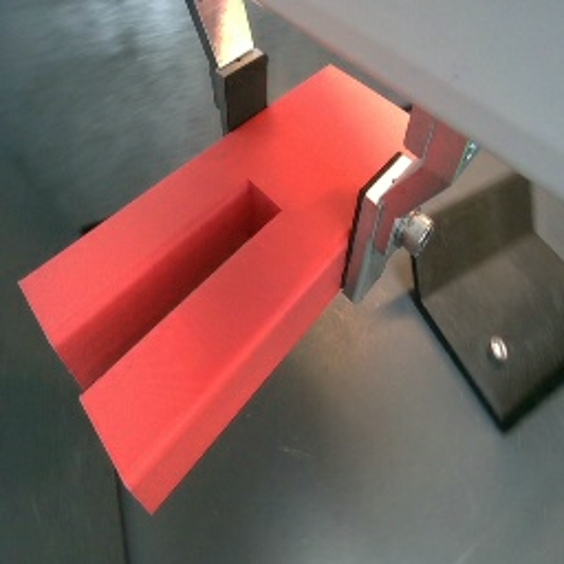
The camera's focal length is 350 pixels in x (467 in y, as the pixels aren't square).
Input: If I'm looking through this camera, how far away is the point at (258, 36)? [meters]
Output: ~0.293 m
Input: Less than 0.09 m between the lens and the point at (51, 375)?
Output: no
Input: camera distance: the point at (448, 243) less than the point at (316, 106)?
Output: no
Input: Could you estimate how far the point at (166, 80) is from the camera? [meters]
Output: ~0.270 m
Input: how far away is the point at (258, 36) from the point at (448, 243)
[meters]
Output: ~0.200 m
Input: How far off is the point at (516, 432) from whoever took this picture? [meters]
Output: ~0.203 m
Input: the depth at the point at (228, 494)? [meters]
Output: ~0.183 m
